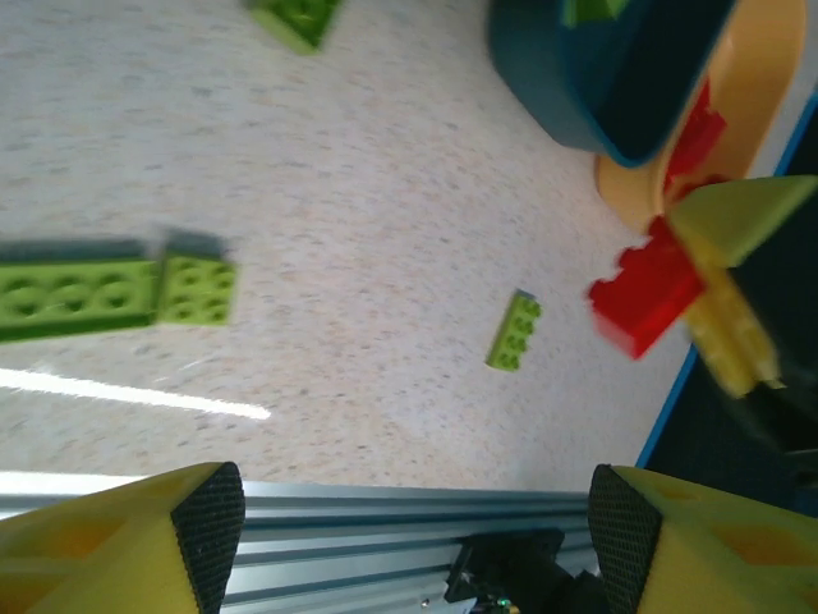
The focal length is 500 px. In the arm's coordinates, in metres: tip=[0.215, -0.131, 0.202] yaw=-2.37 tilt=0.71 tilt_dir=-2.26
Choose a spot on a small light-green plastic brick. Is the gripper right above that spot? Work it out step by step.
Small light-green plastic brick: pixel (524, 310)
Going straight down, the gripper lands at: (155, 263)
Gap right in the picture ≈ 0.267 m
Gap up in the picture ≈ -0.095 m
Picture right, in the arm's axes = (cos(yaw), sin(yaw)) = (cos(-2.37), sin(-2.37)) = (-0.717, -0.697)
Picture up, in the arm's axes = (-sin(yaw), cos(yaw)) = (0.697, -0.717)
Move = gap right × picture right + gap up × picture up = 0.267 × (-0.717, -0.697) + (-0.095) × (0.697, -0.717) = (-0.258, -0.118) m
Goal = tip + move = (0.215, -0.131) + (-0.258, -0.118) = (-0.043, -0.249) m
Length of the move = √((-0.258)² + (-0.118)²) = 0.284 m
Lined up (within 0.02 m)? 0.284 ≥ 0.02, so no
